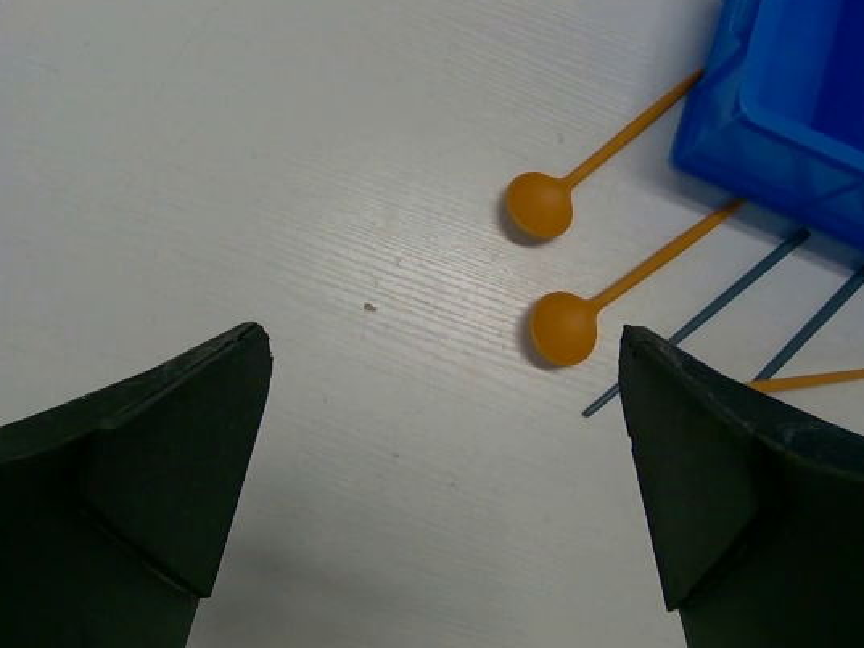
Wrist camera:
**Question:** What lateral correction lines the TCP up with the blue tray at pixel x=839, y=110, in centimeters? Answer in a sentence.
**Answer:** The side-to-side move that centers the gripper on the blue tray at pixel x=839, y=110 is 23.9 centimeters to the right.

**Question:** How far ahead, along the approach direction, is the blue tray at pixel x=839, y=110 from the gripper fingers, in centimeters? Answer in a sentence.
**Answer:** Only counting the approach direction, the blue tray at pixel x=839, y=110 is forward of the fingertip plane by 24.5 centimeters.

